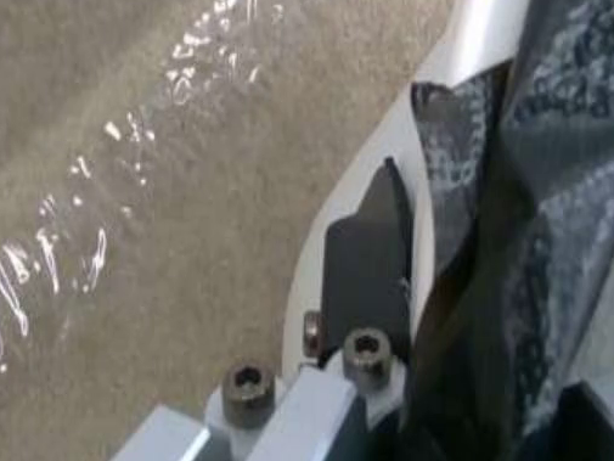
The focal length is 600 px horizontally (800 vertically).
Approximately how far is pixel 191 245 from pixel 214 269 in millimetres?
17

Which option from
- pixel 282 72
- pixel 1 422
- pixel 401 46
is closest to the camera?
pixel 1 422

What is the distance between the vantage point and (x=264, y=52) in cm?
40.2

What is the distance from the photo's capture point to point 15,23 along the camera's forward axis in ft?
1.125

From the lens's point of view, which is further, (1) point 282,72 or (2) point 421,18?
(2) point 421,18

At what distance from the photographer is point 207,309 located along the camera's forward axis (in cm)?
35.4

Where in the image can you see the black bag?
(555, 138)

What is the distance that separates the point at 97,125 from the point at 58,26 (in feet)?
0.159

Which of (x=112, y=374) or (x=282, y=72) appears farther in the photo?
(x=282, y=72)

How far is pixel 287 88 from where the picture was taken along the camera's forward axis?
40.2 cm

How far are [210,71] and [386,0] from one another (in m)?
0.147

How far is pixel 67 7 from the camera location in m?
0.357

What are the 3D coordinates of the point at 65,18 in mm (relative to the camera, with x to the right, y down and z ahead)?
(-140, -93, 355)

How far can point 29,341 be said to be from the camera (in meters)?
0.320

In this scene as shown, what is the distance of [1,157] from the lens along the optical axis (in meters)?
0.331

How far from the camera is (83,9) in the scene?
1.183 ft

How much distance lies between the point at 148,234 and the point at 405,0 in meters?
0.238

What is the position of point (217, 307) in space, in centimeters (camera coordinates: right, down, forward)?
(-5.2, 3.3, 35.6)
